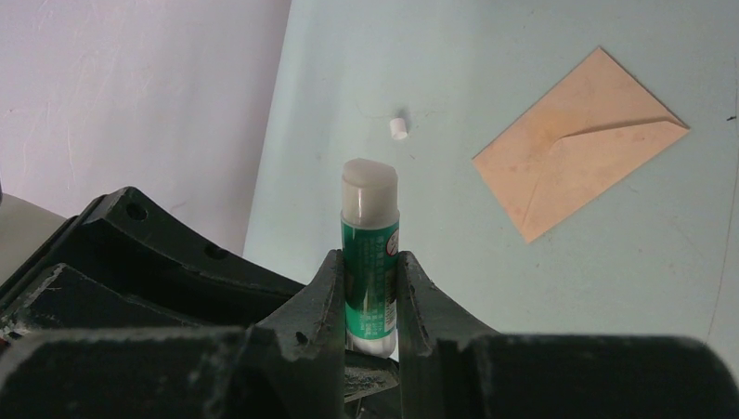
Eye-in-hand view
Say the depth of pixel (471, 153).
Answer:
0.449 meters
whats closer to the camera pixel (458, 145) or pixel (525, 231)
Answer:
pixel (525, 231)
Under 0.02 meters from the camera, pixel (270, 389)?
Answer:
no
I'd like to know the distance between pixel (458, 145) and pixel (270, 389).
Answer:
0.447 meters
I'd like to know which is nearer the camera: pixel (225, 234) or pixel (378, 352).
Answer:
pixel (378, 352)
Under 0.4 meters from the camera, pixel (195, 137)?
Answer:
no
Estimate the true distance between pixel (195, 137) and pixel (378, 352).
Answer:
0.668 meters
